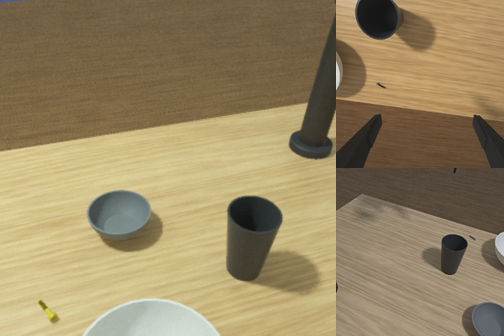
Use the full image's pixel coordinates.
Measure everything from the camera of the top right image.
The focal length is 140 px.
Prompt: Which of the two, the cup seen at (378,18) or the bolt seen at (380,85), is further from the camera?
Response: the bolt

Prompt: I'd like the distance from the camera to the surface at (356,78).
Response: around 421 mm

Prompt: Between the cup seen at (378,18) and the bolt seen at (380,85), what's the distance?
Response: around 181 mm

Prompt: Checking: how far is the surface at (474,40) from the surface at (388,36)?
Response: around 218 mm

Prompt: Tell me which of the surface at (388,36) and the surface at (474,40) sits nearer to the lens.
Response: the surface at (388,36)

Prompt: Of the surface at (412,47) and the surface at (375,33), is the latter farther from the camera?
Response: no

